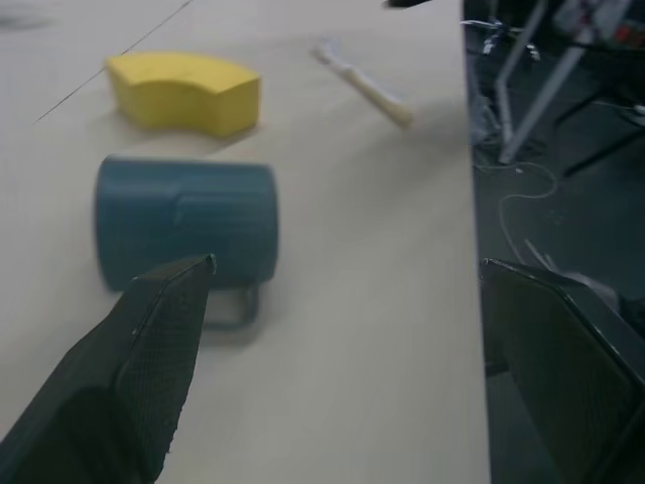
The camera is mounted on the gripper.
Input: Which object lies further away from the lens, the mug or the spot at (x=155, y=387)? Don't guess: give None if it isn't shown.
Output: the mug
